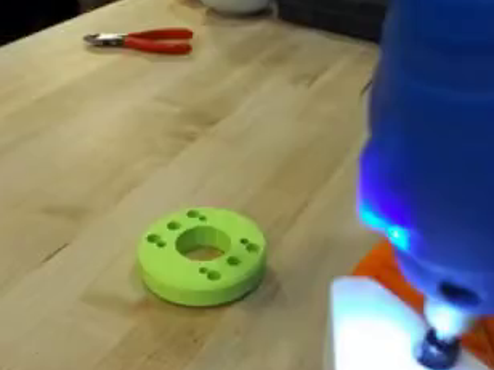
Does the round green disc stretch wider than 7 cm? -> yes
Looking at this photo, what's the depth of the round green disc (cm)? Answer in a sentence. -> It's roughly 42 cm from the lens.
